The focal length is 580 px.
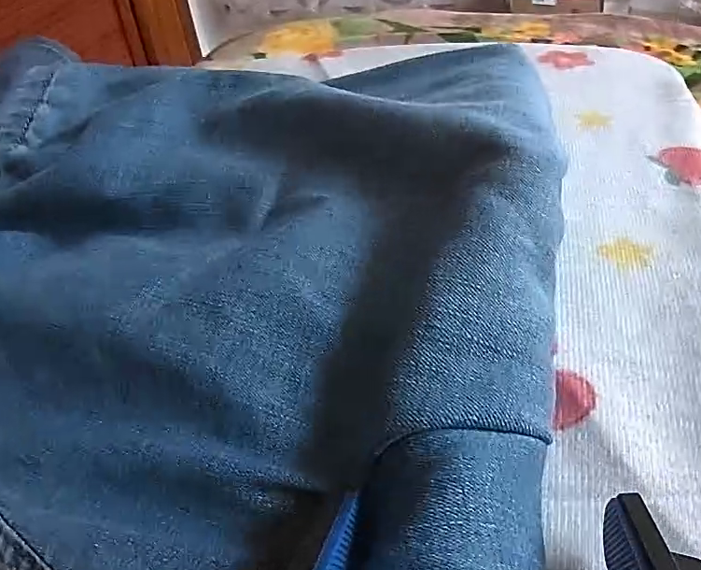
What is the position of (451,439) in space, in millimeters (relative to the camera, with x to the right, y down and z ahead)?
(19, 30, 110)

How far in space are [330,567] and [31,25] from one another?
1.383 meters

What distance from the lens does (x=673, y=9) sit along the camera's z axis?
1698 millimetres

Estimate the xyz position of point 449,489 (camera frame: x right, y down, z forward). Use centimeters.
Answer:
(1.7, 3.7, 10.2)

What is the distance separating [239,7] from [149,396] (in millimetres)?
2506

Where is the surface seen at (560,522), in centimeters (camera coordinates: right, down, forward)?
(5.0, 5.8, 13.0)

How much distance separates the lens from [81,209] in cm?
20.7

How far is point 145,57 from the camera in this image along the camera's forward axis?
1.452 metres

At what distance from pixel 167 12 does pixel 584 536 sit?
2.468 metres

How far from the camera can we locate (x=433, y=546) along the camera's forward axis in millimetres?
94

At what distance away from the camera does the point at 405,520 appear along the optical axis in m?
0.100

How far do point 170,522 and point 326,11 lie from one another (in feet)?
7.794

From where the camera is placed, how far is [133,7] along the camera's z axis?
4.496 feet

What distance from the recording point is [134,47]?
1.406m

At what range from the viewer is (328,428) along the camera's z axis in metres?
0.130

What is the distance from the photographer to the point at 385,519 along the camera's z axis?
0.335ft
